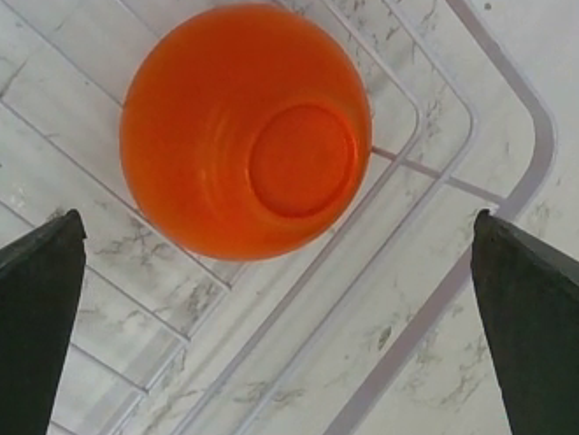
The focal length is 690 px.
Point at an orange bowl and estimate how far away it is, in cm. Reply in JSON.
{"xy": [246, 107], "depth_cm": 24.5}
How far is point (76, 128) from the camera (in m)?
0.295
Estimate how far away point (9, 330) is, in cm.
10.9
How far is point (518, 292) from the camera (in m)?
0.122
